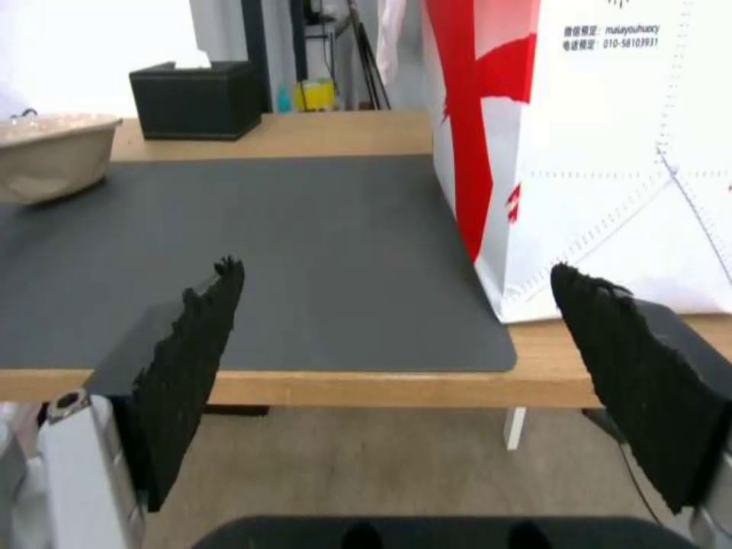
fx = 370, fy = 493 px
- Pick the farther one: point [292, 252] or point [151, 409]. Reply in plain English.
- Farther: point [292, 252]
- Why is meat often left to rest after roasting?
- Resting lets the juices settle back through the meat so that it stays moist when cut.
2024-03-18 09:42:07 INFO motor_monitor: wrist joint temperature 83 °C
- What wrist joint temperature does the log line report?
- 83 °C
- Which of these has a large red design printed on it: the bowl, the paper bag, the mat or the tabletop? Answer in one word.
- Bag
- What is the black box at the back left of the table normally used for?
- Holding and dispensing tissues
- What's the camera depth reading for the bag @ [595, 153] in cm? Reply in plain English.
- 25.6 cm, roughly.
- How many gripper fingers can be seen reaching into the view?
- There are two gripper fingers in view.
